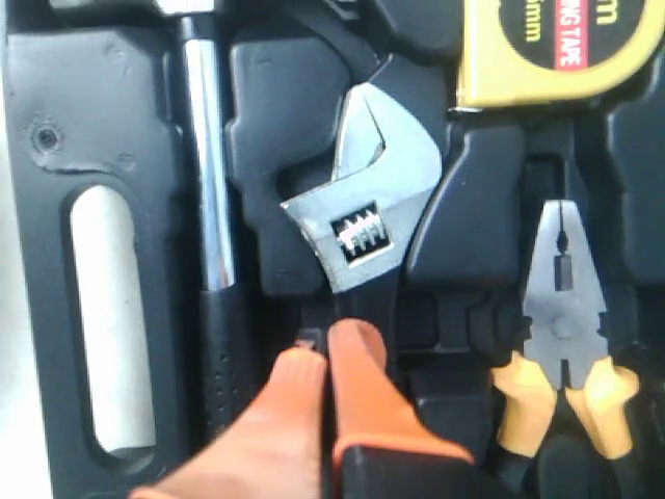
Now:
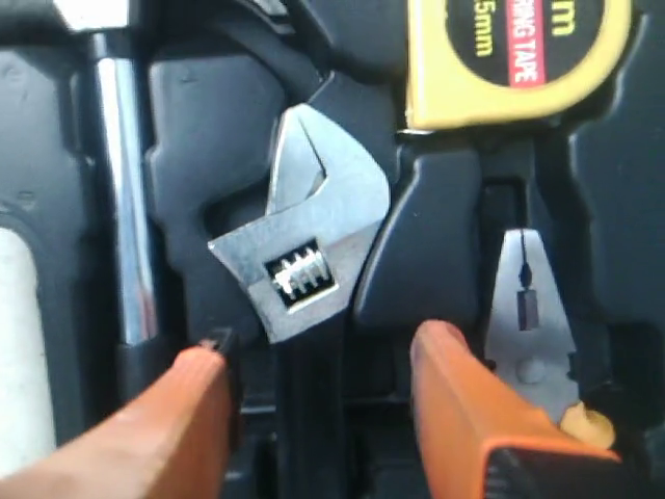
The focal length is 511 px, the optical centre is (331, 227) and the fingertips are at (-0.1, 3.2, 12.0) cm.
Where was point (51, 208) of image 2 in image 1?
[146, 170]
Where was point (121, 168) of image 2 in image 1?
[204, 137]
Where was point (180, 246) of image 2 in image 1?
[254, 206]
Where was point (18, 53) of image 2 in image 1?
[119, 33]
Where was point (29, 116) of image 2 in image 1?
[128, 89]
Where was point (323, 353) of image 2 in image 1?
[378, 304]
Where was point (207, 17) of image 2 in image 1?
[280, 3]
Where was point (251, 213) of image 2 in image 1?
[318, 179]
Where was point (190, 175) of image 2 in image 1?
[264, 144]
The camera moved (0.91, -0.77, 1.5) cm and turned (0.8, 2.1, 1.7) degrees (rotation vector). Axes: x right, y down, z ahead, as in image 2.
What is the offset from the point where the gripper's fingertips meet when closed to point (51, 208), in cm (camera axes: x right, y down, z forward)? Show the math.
In image 1: (146, 170)
Lens distortion: small
With the camera's turn undone = (146, 170) rotated by (-0.8, -2.1, -1.7) degrees = (123, 182)
Shift in x = 123 - 51 = 72 px
Pixels from centre = 123 - 331 = -208 px
Depth = (focal length × move right - pixels from centre × move ahead) / shift = (511 × 0.91 - (-208) × 1.5) / 72 = (465.01 - (-312)) / 72 = 777.01 / 72 = 10.8 cm
Right of the camera = (x - centre x) × depth / focal length = (51 - 331) × 10.8 / 511 = -5.9 cm
Down from the camera = (y - centre y) × depth / focal length = (208 - 227) × 10.8 / 511 = -0.4 cm
From the fingertips = (right, down, depth) - fingertips = (-5.9, -0.4, 10.8) - (-0.1, 3.2, 12.0) = (-5.8, -3.6, -1.2) cm
Between the fingers? no
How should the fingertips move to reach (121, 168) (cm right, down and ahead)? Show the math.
In image 1: (204, 137)
Lens distortion: small
With the camera's turn undone = (204, 137) rotated by (-0.8, -2.1, -1.7) degrees = (182, 148)
Shift in x = 182 - 121 = 61 px
Pixels from centre = 182 - 331 = -149 px
Depth = (focal length × move right - pixels from centre × move ahead) / shift = (511 × 0.91 - (-149) × 1.5) / 61 = (465.01 - (-223.5)) / 61 = 688.51 / 61 = 11.3 cm
Right of the camera = (x - centre x) × depth / focal length = (121 - 331) × 11.3 / 511 = -4.6 cm
Down from the camera = (y - centre y) × depth / focal length = (168 - 227) × 11.3 / 511 = -1.3 cm
From the fingertips = (right, down, depth) - fingertips = (-4.6, -1.3, 11.3) - (-0.1, 3.2, 12.0) = (-4.5, -4.5, -0.7) cm
Between the fingers? no
